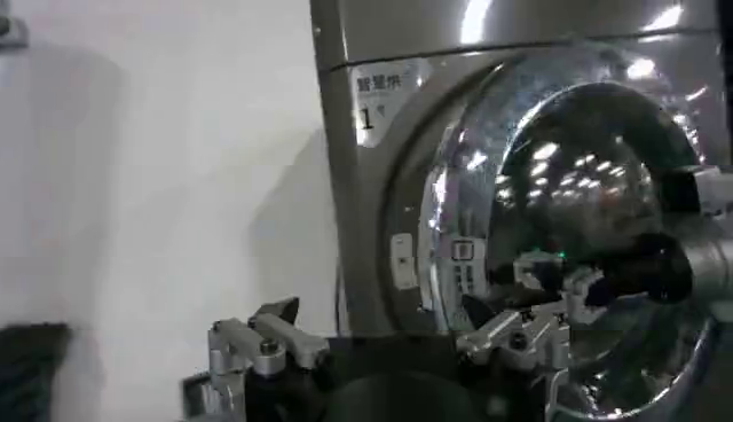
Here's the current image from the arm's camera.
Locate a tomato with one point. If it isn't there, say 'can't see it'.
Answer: can't see it
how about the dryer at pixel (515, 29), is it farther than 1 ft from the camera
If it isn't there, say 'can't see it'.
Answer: Yep.
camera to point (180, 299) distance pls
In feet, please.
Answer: ~4.0 ft.
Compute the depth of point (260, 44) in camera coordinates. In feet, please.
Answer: ~4.2 ft.
